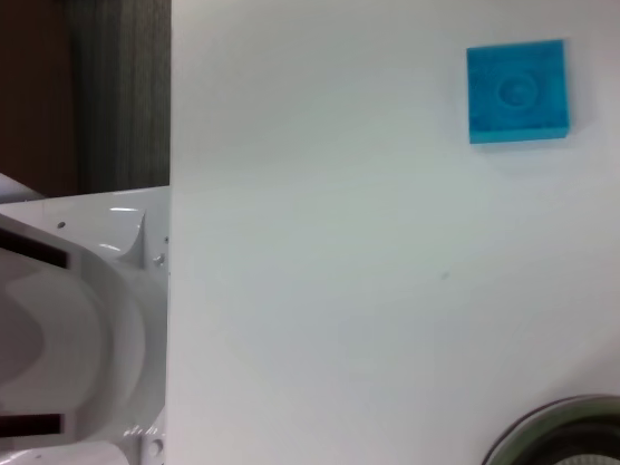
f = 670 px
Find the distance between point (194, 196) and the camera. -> About 25.7 centimetres.
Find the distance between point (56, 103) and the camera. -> About 112.7 centimetres.
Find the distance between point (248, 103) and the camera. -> About 26.1 centimetres.
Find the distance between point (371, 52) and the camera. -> About 25.3 centimetres.
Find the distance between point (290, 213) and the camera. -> About 24.6 centimetres.
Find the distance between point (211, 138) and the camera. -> About 26.1 centimetres.
